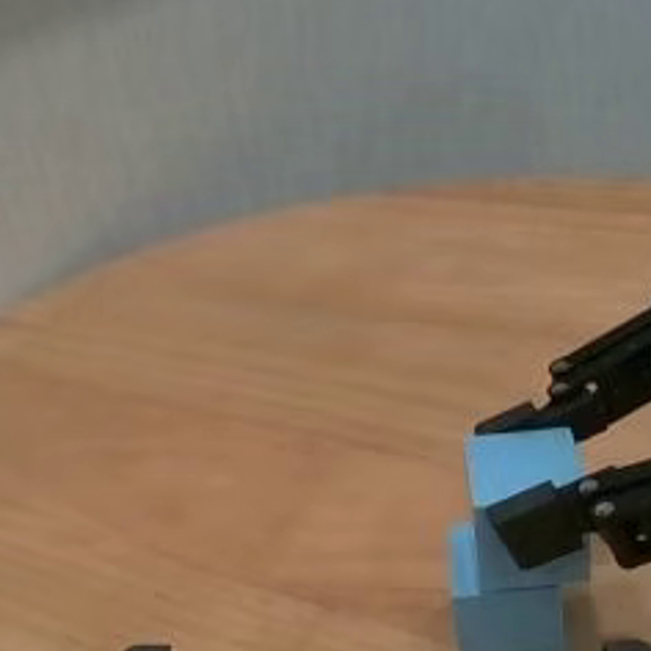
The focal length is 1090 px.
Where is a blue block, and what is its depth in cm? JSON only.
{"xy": [500, 627], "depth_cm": 30.6}
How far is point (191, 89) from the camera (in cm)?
59.8
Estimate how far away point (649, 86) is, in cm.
94.2
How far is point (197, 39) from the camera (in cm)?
59.1
